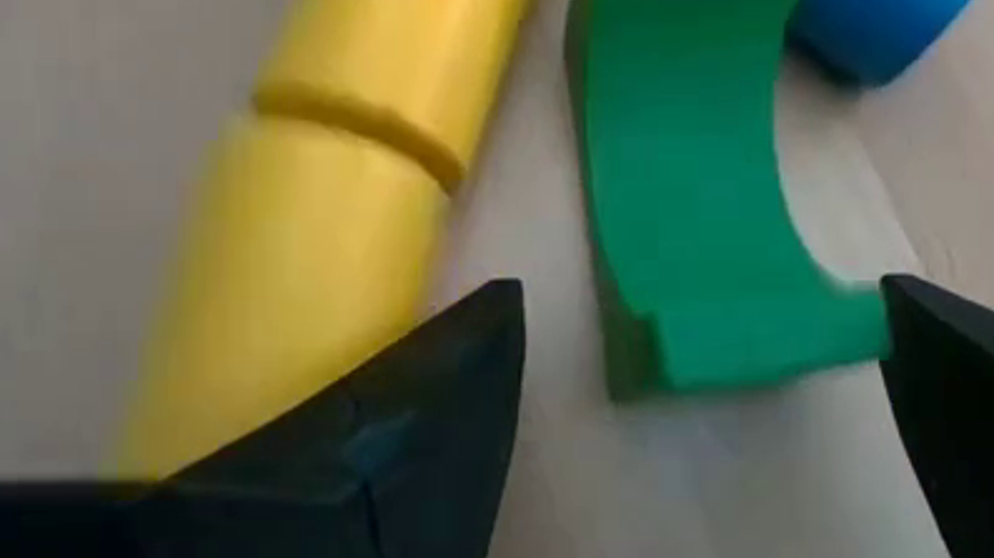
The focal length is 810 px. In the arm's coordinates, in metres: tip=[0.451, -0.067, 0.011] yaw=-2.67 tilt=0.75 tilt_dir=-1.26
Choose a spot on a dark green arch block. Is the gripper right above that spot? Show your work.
Dark green arch block: at (727, 316)
Spot straight below the gripper: (693, 321)
Gap right in the image ≈ 0.001 m
Gap up in the image ≈ -0.003 m
Image right, in the arm's axes = (cos(yaw), sin(yaw)) = (cos(-2.67), sin(-2.67)) = (-0.891, -0.454)
Image up, in the arm's axes = (-sin(yaw), cos(yaw)) = (0.454, -0.891)
Move = gap right × image right + gap up × image up = 0.001 × (-0.891, -0.454) + (-0.003) × (0.454, -0.891) = (-0.002, 0.002) m
New position = tip + move = (0.451, -0.067) + (-0.002, 0.002) = (0.449, -0.065) m
Length of the move = √((-0.002)² + 0.002²) = 0.003 m
Lined up (within 0.02 m)? 0.003 < 0.02, so yes
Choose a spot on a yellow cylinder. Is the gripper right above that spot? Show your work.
Yellow cylinder: at (344, 156)
Spot straight below the gripper: (693, 321)
Gap right in the image ≈ -0.045 m
Gap up in the image ≈ 0.014 m
Image right, in the arm's axes = (cos(yaw), sin(yaw)) = (cos(-2.67), sin(-2.67)) = (-0.891, -0.454)
Image up, in the arm's axes = (-sin(yaw), cos(yaw)) = (0.454, -0.891)
Move = gap right × image right + gap up × image up = -0.045 × (-0.891, -0.454) + 0.014 × (0.454, -0.891) = (0.046, 0.008) m
New position = tip + move = (0.451, -0.067) + (0.046, 0.008) = (0.497, -0.059) m
Length of the move = √(0.046² + 0.008²) = 0.047 m
Lined up (within 0.02 m)? 0.047 ≥ 0.02, so no
